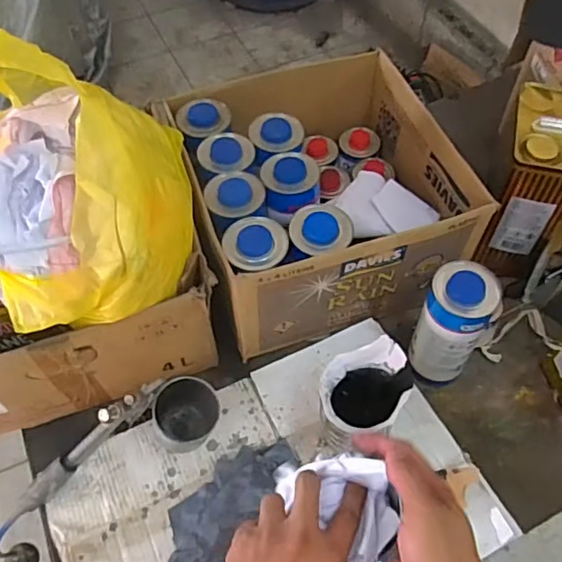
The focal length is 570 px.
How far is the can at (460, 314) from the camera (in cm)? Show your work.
Opposite edges: (478, 263), (435, 383)
Actual size ≈ 17.2 cm
Size in the image = √((478 − 435)² + (383 − 263)²) = 127 px
Depth = focal length × actual size ÷ size in the image = 570 × 17.2 ÷ 127 = 77.2 cm
